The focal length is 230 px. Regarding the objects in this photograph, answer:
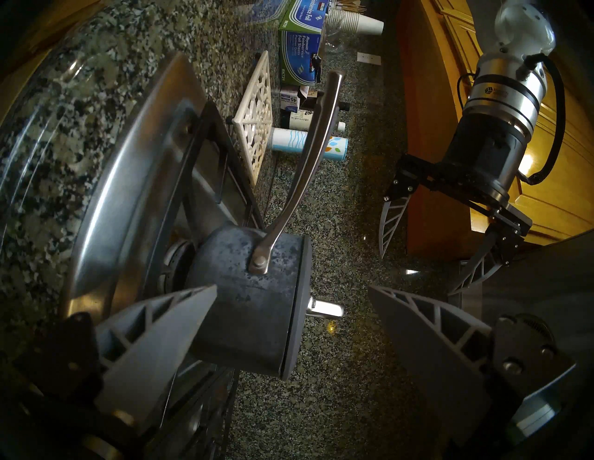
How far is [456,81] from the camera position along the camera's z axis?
1.740 ft

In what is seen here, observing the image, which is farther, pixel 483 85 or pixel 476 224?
pixel 476 224

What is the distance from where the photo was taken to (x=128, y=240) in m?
0.141

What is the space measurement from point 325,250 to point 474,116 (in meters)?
0.535

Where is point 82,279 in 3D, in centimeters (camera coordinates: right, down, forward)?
(-11.9, 2.9, 10.8)

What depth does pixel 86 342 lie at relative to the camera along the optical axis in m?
0.047

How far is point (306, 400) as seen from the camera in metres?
0.563

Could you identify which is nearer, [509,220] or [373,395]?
[509,220]

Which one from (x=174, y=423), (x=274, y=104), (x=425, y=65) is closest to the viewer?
(x=174, y=423)

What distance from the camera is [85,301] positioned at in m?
0.110

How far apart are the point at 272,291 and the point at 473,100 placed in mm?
255

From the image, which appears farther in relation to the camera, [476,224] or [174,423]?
[476,224]

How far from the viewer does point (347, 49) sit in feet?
3.092

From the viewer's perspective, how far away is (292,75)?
55.0cm

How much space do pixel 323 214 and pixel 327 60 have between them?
731mm

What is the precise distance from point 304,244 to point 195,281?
9.9 centimetres

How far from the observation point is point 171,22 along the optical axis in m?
0.138

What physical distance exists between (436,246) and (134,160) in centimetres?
63.8

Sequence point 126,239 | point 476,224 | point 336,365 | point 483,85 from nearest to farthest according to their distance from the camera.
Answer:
point 126,239
point 483,85
point 476,224
point 336,365

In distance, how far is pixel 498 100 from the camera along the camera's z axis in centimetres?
15.8

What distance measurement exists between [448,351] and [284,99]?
2.278 ft

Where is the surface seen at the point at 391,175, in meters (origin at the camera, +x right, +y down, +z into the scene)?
(0.339, -0.183, 0.754)

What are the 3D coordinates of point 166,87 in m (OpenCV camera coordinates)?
(-0.095, -0.105, 0.151)
